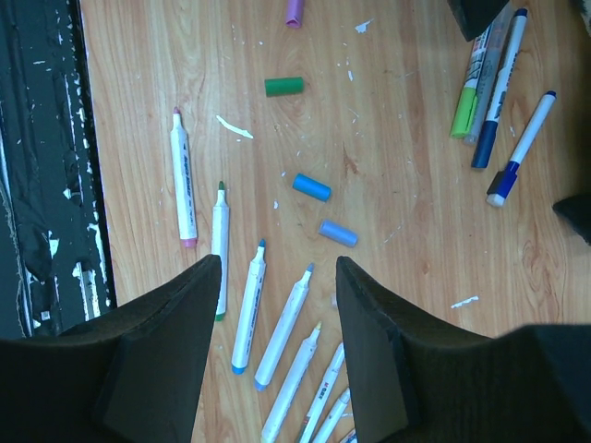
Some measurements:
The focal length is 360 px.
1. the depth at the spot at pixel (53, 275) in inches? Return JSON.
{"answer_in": 11.2}
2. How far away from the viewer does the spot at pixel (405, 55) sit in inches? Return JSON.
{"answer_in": 12.0}
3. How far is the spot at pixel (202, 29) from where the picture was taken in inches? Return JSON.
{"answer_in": 11.4}
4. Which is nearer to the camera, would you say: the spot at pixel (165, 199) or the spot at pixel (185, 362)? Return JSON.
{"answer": "spot at pixel (185, 362)"}
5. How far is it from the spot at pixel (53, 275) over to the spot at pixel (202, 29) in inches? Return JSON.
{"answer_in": 9.2}
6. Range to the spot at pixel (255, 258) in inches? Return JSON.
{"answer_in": 11.5}
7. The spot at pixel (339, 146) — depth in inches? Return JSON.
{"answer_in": 11.9}
